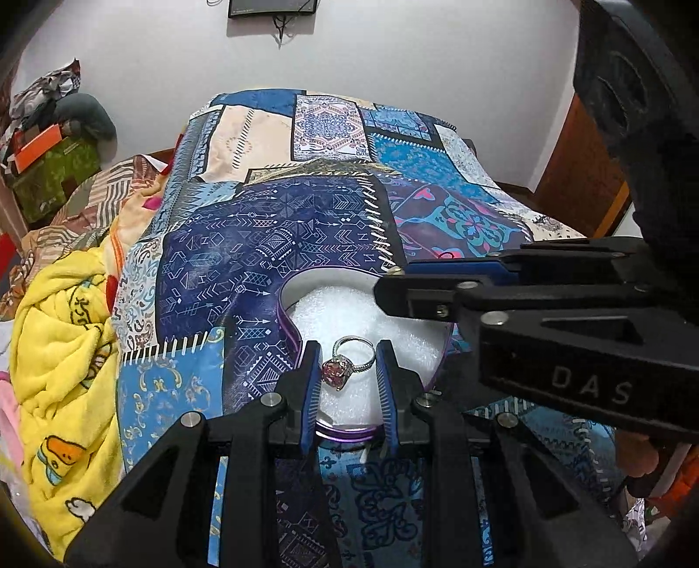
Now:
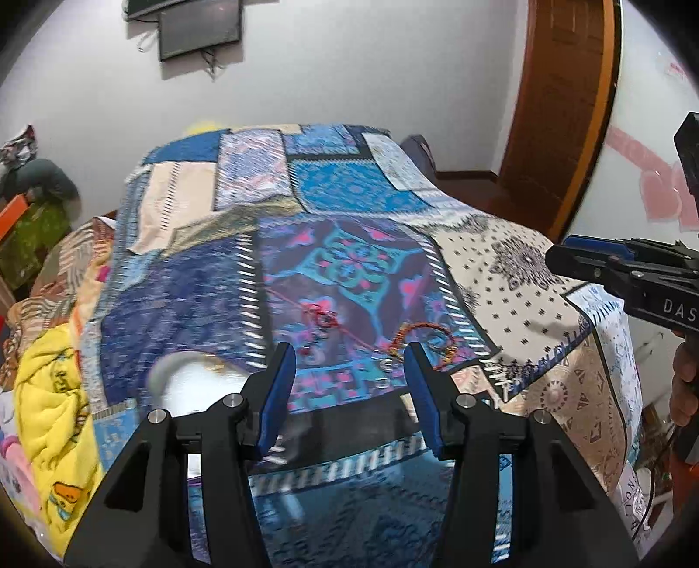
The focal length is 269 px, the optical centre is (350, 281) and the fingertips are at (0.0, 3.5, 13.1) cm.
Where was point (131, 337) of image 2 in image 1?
[219, 255]
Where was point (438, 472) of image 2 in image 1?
[561, 419]
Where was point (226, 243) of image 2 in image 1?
[345, 180]
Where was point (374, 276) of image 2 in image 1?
[492, 241]
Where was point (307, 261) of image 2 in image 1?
[435, 214]
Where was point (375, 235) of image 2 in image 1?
[480, 209]
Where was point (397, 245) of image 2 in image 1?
[501, 222]
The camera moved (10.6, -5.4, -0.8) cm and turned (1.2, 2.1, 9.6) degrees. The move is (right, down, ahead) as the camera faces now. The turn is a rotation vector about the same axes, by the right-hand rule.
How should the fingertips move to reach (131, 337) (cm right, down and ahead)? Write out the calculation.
In image 1: (219, 255)
Lens distortion: too large to triangulate
Depth by eye ≈ 19.3 cm
Right of the camera ≈ -21.5 cm
Down from the camera ≈ 5.5 cm
Offset = (right, down, depth) - fingertips = (-21.5, 5.5, 19.3) - (0.0, 3.5, 13.1) = (-21.5, 2.0, 6.2) cm
Between the fingers? no
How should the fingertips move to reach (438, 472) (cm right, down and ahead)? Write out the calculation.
In image 1: (561, 419)
Lens distortion: too large to triangulate
Depth by eye ≈ 14.5 cm
Right of the camera ≈ 6.1 cm
Down from the camera ≈ 13.3 cm
Offset = (right, down, depth) - fingertips = (6.1, 13.3, 14.5) - (0.0, 3.5, 13.1) = (6.1, 9.8, 1.4) cm
Between the fingers? no
